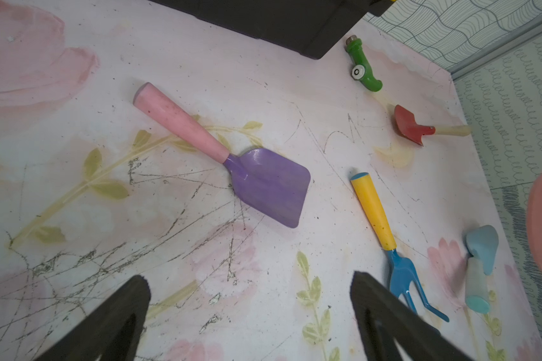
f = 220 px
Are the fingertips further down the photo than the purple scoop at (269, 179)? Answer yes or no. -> Yes.
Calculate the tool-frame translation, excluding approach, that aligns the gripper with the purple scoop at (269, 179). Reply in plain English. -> Aligning the claw with the purple scoop at (269, 179) in the gripper frame takes 2.3 cm right and 3.9 cm down.
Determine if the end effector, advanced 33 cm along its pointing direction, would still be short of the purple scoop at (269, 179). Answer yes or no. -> No
